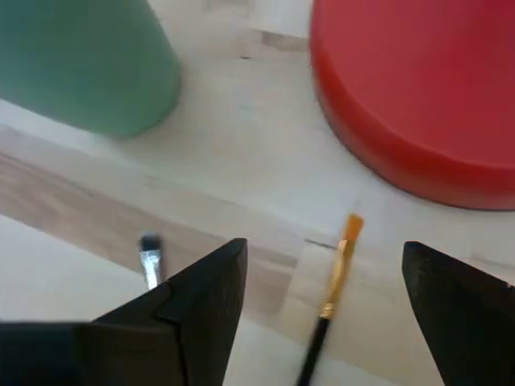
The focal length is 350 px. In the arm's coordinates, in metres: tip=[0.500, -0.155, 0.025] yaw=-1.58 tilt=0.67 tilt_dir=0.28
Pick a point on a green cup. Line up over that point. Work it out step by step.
Green cup: pixel (69, 57)
Spot straight below the gripper: (340, 263)
Error right in the image ≈ -0.082 m
Error up in the image ≈ 0.063 m
Image right, in the arm's axes = (cos(yaw), sin(yaw)) = (cos(-1.58), sin(-1.58)) = (-0.009, -1.000)
Image up, in the arm's axes = (-sin(yaw), cos(yaw)) = (1.000, -0.009)
Move = error right × image right + error up × image up = -0.082 × (-0.009, -1.000) + 0.063 × (1.000, -0.009) = (0.064, 0.081) m
Goal = tip + move = (0.500, -0.155) + (0.064, 0.081) = (0.564, -0.074) m
Length of the move = √(0.064² + 0.081²) = 0.103 m
Lined up to begin with (within 0.02 m)? 0.103 ≥ 0.02, so no
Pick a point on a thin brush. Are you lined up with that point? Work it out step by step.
Thin brush: pixel (354, 223)
Spot straight below the gripper: (340, 263)
Error right in the image ≈ 0.006 m
Error up in the image ≈ 0.016 m
Image right, in the arm's axes = (cos(yaw), sin(yaw)) = (cos(-1.58), sin(-1.58)) = (-0.009, -1.000)
Image up, in the arm's axes = (-sin(yaw), cos(yaw)) = (1.000, -0.009)
Move = error right × image right + error up × image up = 0.006 × (-0.009, -1.000) + 0.016 × (1.000, -0.009) = (0.016, -0.006) m
Goal = tip + move = (0.500, -0.155) + (0.016, -0.006) = (0.516, -0.161) m
Length of the move = √(0.016² + (-0.006)²) = 0.017 m
Lined up (within 0.02 m)? 0.017 < 0.02, so yes
